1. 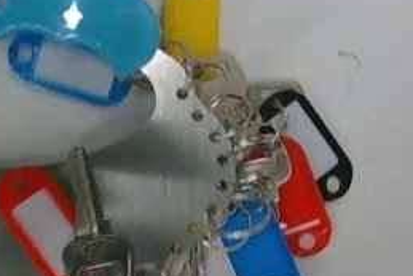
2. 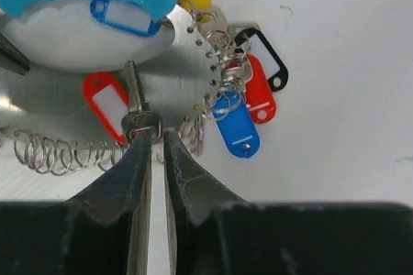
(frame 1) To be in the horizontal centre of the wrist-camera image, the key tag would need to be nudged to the right.
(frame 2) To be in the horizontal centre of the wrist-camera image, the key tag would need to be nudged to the right.
